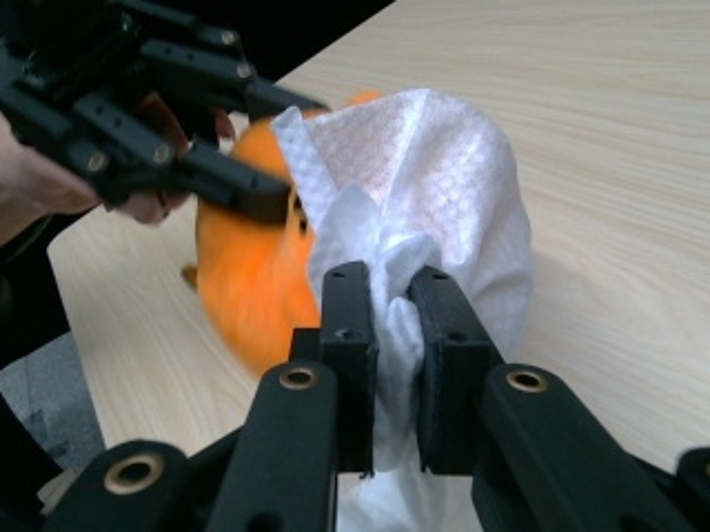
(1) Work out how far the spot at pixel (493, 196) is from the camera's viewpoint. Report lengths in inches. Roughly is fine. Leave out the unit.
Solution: 5
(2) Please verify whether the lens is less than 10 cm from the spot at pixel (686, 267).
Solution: no
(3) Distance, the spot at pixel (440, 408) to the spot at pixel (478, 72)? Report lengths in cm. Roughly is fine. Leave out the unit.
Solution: 41
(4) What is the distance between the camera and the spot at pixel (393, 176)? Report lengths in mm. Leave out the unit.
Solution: 120
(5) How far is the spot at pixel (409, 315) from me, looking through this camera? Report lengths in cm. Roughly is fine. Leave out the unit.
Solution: 9
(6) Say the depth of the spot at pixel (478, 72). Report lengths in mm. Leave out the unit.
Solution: 429
